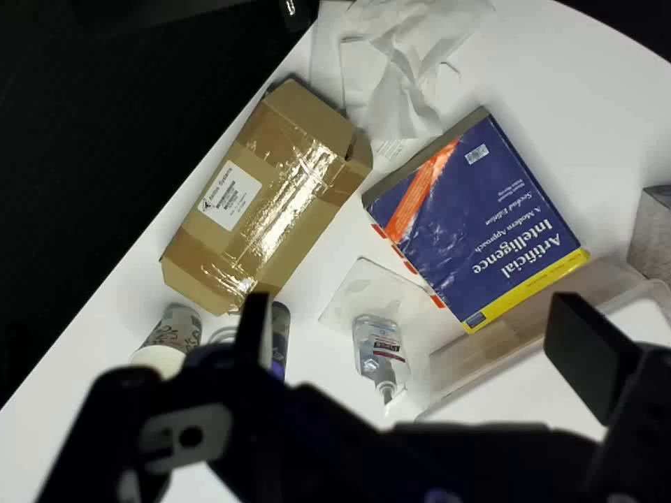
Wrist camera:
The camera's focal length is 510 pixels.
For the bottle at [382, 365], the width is 6.9 cm.
